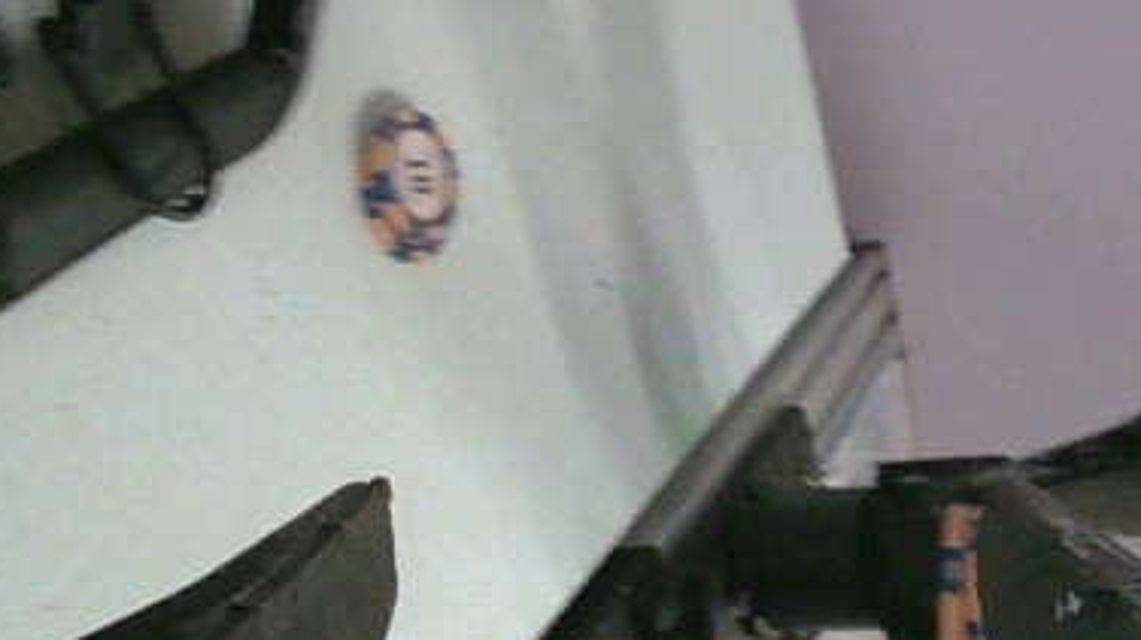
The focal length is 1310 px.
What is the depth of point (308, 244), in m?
0.356
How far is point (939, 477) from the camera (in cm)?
51.0
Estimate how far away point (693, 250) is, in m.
0.589
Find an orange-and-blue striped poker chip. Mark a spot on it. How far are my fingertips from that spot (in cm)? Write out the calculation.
Where the fingertips would meet: pixel (681, 509), depth ≈ 14.9 cm
Orange-and-blue striped poker chip: pixel (414, 171), depth ≈ 39.3 cm
Ahead = object depth − fingertip depth = 39.3 − 14.9 = 24.4 cm
Right of the fingertips ≈ -8.3 cm
Down from the fingertips ≈ -7.0 cm
Distance = √(ahead² + right² + down²) = √(24.4² + (-8.3)² + (-7.0)²) = 26.7 cm
